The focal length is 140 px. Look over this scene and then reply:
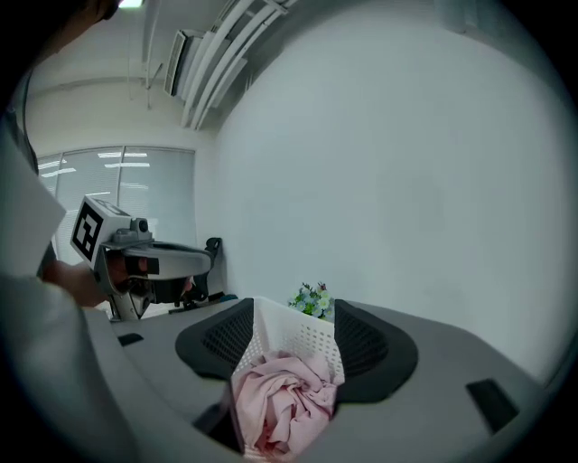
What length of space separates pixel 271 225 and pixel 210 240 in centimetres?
132.1

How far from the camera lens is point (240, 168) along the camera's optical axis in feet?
3.67

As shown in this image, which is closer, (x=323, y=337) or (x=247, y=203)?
(x=323, y=337)

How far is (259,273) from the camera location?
3.356 feet

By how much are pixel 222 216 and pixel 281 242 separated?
1129 millimetres

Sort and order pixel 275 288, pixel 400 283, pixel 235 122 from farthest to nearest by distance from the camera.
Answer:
1. pixel 235 122
2. pixel 275 288
3. pixel 400 283

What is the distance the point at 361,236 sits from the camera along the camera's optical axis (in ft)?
1.54

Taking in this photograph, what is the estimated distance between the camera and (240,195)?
3.739 ft

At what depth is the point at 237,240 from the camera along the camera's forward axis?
1.27 m

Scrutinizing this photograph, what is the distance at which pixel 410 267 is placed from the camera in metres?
0.35

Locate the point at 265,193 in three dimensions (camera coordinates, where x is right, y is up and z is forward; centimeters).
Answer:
(-16.8, 25.5, 86.2)

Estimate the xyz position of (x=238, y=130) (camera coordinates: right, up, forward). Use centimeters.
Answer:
(-52.7, 101.1, 112.6)

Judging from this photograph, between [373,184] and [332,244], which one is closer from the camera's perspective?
[373,184]

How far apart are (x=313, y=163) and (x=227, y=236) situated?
1.30 metres

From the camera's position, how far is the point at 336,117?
0.47m

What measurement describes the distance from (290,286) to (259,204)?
57.5 cm

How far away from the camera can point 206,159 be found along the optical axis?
176.7 centimetres

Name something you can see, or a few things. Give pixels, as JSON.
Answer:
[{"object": "laundry", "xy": [280, 402]}, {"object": "basket", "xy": [290, 340]}]
